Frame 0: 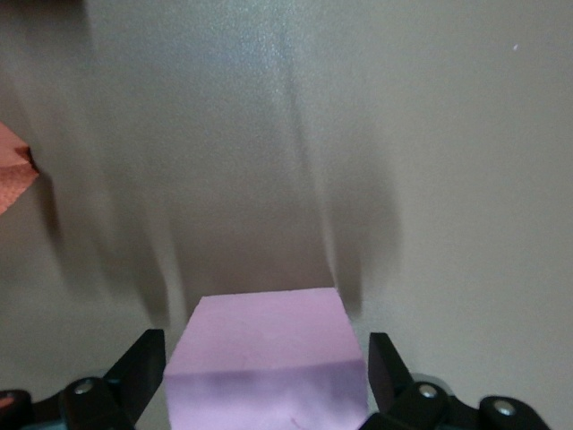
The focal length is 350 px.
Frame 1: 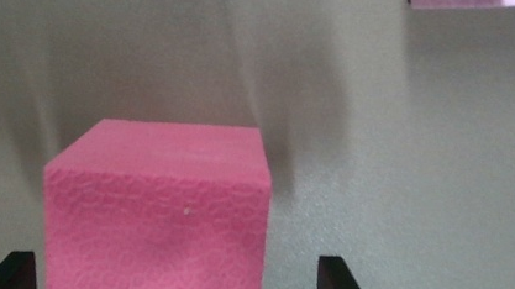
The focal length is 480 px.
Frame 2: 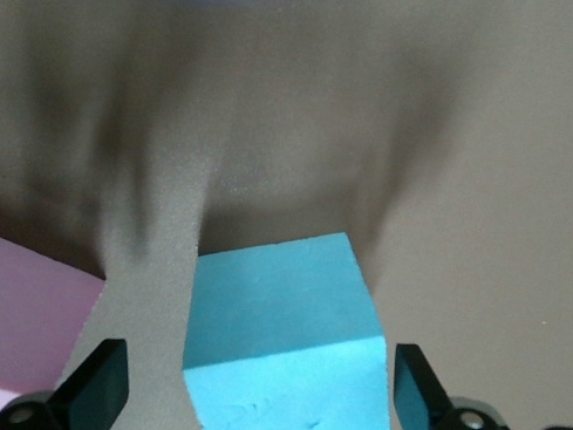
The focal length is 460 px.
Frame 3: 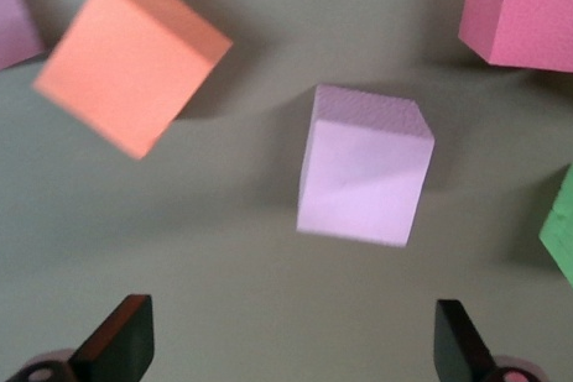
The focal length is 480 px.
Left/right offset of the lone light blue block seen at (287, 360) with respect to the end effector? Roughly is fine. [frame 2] Taken left-right from the claw, the lone light blue block seen at (287, 360) is located 0.01 m to the right.
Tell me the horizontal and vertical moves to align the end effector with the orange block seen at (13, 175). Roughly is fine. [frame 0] To center the orange block seen at (13, 175) on the tool axis, the gripper moves 0.10 m to the left and 0.08 m up.
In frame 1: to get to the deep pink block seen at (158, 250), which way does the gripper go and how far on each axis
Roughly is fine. In gripper coordinates, the offset from the fingertips to the deep pink block seen at (158, 250) is 0.00 m to the left, 0.03 m up and 0.04 m back.
